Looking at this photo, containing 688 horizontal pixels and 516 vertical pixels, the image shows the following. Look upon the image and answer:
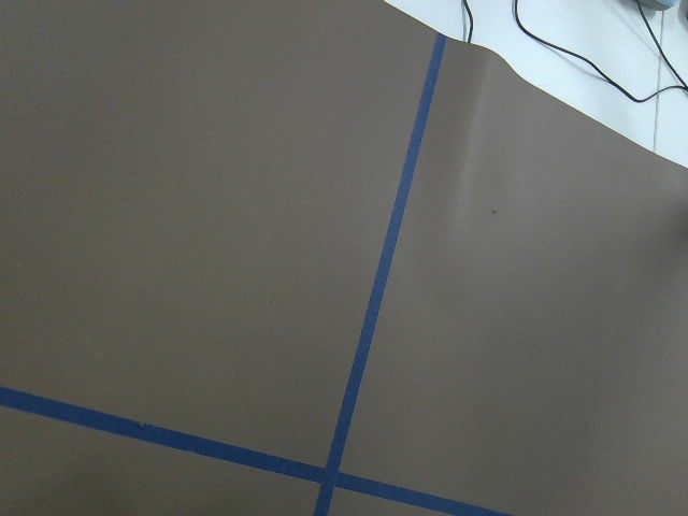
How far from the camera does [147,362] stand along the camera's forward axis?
1.060ft

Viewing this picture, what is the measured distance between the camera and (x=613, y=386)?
46.5 centimetres

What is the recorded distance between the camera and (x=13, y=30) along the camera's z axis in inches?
13.10

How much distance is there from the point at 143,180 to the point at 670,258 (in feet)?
1.713

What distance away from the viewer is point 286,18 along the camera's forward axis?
413 millimetres

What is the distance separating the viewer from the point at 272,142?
1.266 feet

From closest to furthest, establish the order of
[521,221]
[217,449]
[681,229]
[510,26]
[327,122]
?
[217,449] < [327,122] < [521,221] < [681,229] < [510,26]

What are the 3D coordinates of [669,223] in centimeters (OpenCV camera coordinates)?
(35.2, -4.0, 53.9)

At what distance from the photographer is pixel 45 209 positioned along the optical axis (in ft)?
1.046

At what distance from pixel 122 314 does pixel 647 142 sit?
731 millimetres

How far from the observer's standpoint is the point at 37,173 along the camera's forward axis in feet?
1.054

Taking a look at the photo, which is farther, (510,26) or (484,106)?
(510,26)

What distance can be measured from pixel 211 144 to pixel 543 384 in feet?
1.118

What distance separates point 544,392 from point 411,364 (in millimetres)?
133

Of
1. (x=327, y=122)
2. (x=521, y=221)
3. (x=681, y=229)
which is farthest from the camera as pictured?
(x=681, y=229)

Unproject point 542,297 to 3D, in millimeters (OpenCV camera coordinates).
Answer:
(180, 34, 454)

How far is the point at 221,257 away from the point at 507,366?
255 millimetres

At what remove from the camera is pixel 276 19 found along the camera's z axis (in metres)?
0.409

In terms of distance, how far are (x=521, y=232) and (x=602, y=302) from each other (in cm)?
11.0

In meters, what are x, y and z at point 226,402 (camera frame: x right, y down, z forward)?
(-0.079, 0.096, 0.336)

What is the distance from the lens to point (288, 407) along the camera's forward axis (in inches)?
13.81

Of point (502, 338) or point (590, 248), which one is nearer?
point (502, 338)
